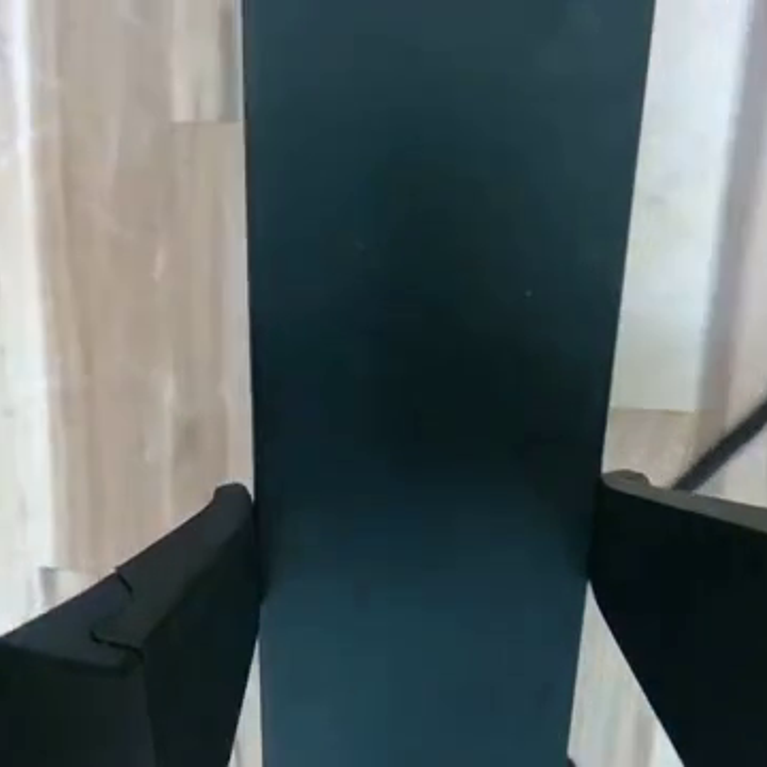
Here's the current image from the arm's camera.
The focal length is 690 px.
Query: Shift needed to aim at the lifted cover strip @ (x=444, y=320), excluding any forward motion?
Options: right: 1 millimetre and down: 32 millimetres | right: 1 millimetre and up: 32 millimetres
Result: right: 1 millimetre and up: 32 millimetres
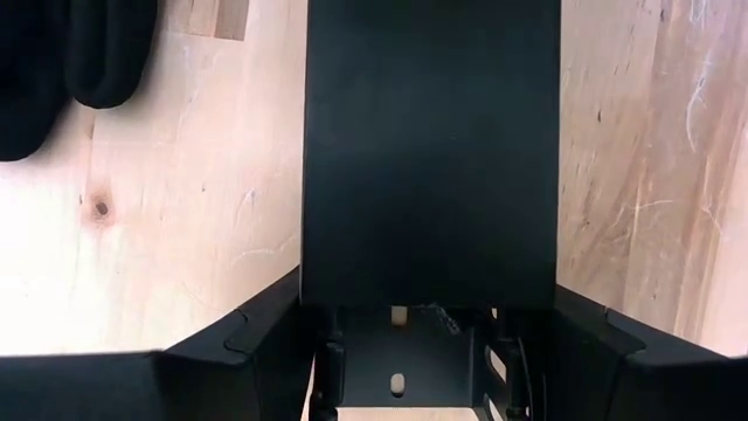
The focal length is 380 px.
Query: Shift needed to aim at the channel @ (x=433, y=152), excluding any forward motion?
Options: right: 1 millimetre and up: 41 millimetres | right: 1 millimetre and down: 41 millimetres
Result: right: 1 millimetre and up: 41 millimetres
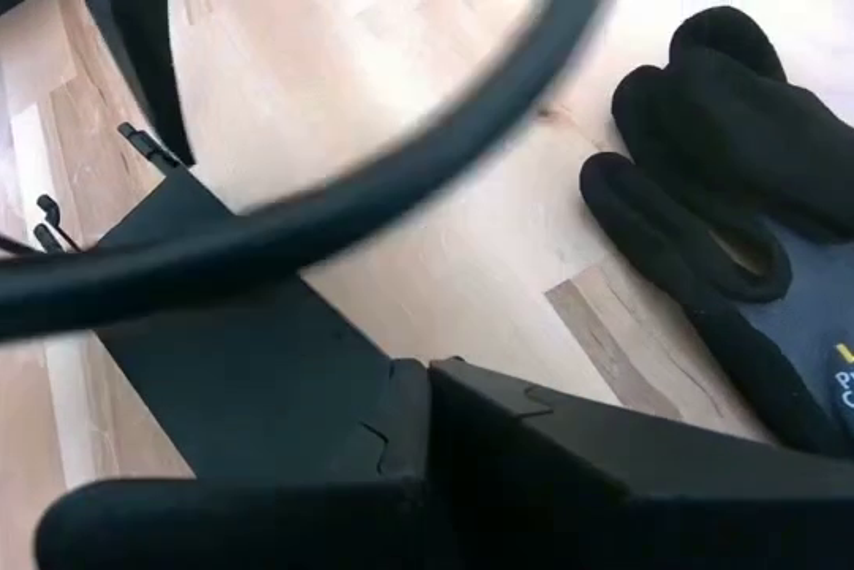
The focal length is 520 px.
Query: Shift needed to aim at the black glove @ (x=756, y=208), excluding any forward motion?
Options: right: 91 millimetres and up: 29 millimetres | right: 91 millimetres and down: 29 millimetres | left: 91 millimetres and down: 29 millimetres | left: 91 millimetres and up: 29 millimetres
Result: right: 91 millimetres and up: 29 millimetres
